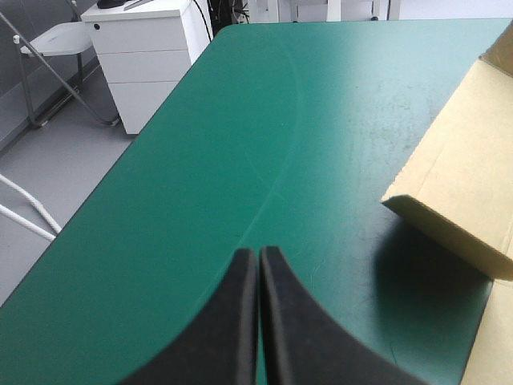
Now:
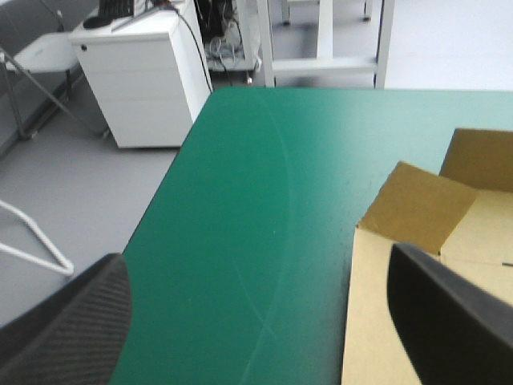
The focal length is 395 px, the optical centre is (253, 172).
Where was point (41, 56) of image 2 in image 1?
[55, 42]
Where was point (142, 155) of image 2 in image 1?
hidden
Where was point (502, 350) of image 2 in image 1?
on the gripper
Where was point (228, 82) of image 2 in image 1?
hidden
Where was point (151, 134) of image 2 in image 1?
hidden
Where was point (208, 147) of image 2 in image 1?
[217, 66]
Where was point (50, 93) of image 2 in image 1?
[62, 79]
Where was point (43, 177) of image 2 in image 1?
[52, 159]
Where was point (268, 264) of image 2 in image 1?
[276, 146]
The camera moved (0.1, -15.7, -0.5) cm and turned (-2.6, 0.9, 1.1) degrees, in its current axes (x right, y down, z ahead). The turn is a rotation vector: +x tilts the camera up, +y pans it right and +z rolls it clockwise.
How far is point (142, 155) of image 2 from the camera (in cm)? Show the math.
Match in image 1: hidden, so can't triangulate
Depth by eye ~ 196.1 cm
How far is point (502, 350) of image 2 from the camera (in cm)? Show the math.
Match in image 1: it moves with the camera, so can't triangulate
Depth by eye ~ 6.8 cm
